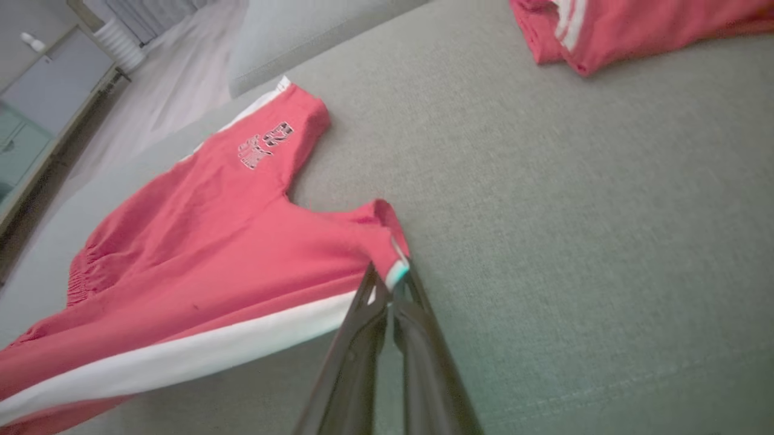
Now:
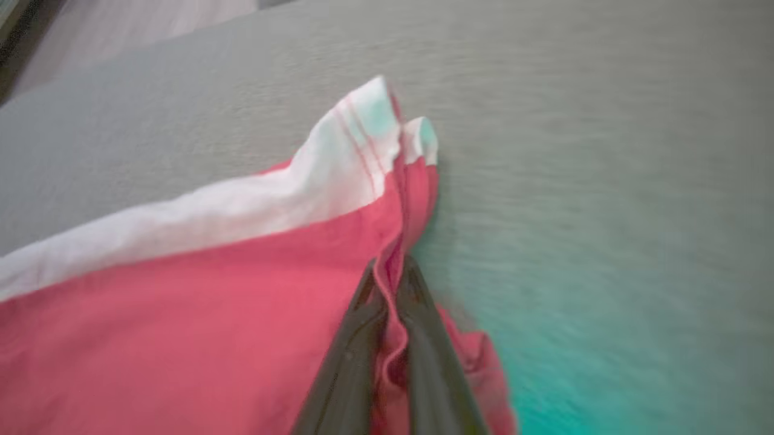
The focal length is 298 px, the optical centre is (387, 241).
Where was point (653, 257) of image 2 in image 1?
[370, 90]
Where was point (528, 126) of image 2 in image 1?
[338, 80]
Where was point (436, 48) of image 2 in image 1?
[311, 74]
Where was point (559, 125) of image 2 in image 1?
[346, 77]
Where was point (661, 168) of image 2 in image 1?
[372, 74]
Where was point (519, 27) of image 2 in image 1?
[336, 61]
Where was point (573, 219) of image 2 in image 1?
[350, 92]
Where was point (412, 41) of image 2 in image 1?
[303, 76]
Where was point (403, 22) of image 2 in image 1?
[300, 73]
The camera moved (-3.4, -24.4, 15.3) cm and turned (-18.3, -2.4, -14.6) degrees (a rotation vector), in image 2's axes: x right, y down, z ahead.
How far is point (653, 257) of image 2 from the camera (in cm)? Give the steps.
In image 1: (370, 90)
Lens distortion: too large to triangulate
Depth by eye ≈ 8.6 cm
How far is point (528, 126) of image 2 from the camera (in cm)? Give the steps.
In image 1: (338, 80)
Lens distortion: small
Corrected for the turn = (338, 80) rotated by (18.3, 2.4, 14.6) degrees = (407, -82)
Shift in y = -82 − 126 = -208 px
Pixels from centre = -82 − 241 = -323 px
Depth = (focal length × move down − pixels from centre × move ahead) ÷ shift = (298 × (-24.4) − (-323) × 15.3) ÷ (-208) = (-7271.2 − (-4941.9)) ÷ (-208) = -2329.3 ÷ (-208) = 11.2 cm
